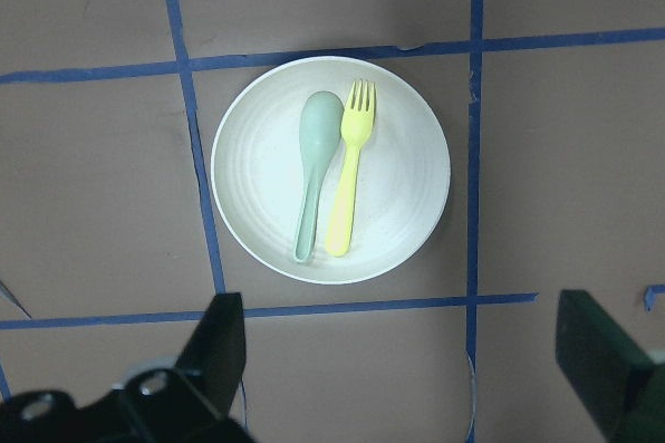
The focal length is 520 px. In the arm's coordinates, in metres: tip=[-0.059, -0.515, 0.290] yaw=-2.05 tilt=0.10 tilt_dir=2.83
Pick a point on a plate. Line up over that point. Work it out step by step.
Plate: pixel (258, 181)
Spot straight below the gripper: (376, 118)
Gap right in the image: about -0.105 m
Gap up in the image: about -0.054 m
Image right, in the arm's axes = (cos(yaw), sin(yaw)) = (cos(-2.05), sin(-2.05)) = (-0.461, -0.887)
Image up, in the arm's axes = (-sin(yaw), cos(yaw)) = (0.887, -0.461)
Move = gap right * image right + gap up * image up = -0.105 * (-0.461, -0.887) + (-0.054) * (0.887, -0.461) = (0.001, 0.118) m
New position = tip + move = (-0.059, -0.515) + (0.001, 0.118) = (-0.058, -0.397) m
Distance to move = sqrt(0.001^2 + 0.118^2) = 0.118 m
Lined up before moving (within 0.02 m)? 0.118 >= 0.02, so no
